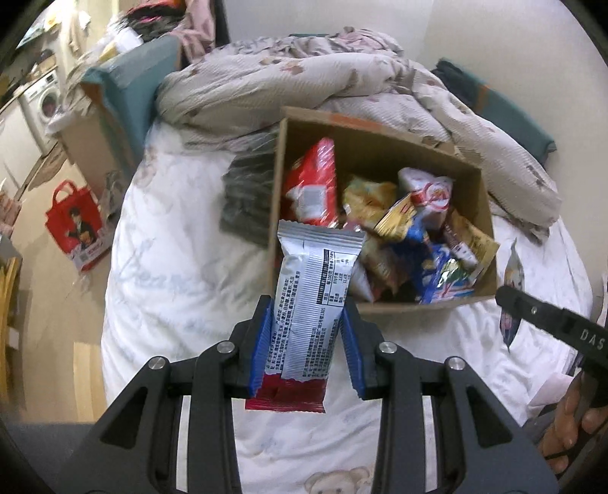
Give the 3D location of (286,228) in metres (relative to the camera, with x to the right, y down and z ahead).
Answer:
(-0.010, -0.008, 0.115)

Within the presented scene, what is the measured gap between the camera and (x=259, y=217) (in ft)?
0.973

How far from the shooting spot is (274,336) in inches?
4.20

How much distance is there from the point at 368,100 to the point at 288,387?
0.575 meters

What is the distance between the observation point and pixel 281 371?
0.105 meters

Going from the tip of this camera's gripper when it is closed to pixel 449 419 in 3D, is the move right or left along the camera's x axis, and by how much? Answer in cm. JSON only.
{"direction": "right", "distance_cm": 4.2}

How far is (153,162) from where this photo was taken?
378 millimetres

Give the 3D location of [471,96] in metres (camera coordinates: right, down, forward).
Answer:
(0.872, -0.778, 0.812)

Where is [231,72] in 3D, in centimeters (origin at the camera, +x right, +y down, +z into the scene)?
(-16.3, -37.5, 39.2)

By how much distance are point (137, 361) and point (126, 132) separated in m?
0.410

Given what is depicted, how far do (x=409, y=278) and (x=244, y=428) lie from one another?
0.796ft

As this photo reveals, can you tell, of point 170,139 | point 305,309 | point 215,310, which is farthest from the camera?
point 170,139

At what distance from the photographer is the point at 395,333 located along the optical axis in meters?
0.264

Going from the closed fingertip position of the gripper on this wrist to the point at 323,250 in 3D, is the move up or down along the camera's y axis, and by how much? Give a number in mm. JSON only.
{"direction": "up", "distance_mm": 32}

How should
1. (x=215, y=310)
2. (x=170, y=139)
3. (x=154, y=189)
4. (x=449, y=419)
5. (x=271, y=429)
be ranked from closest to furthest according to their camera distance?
(x=449, y=419) < (x=271, y=429) < (x=215, y=310) < (x=154, y=189) < (x=170, y=139)

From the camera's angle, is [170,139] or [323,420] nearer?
[323,420]

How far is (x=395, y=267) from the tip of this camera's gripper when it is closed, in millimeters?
146

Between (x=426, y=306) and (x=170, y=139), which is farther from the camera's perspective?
(x=170, y=139)

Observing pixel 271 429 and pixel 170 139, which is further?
pixel 170 139

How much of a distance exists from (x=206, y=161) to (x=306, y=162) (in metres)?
0.267

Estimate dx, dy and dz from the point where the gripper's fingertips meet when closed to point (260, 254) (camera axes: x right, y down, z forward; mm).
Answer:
(-58, -22, 169)

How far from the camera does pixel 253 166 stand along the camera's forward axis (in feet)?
1.000

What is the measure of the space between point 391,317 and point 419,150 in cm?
21.1

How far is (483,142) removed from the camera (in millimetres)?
381

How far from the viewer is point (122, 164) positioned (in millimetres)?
371

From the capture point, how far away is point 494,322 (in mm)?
270

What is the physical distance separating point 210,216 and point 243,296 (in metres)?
0.135
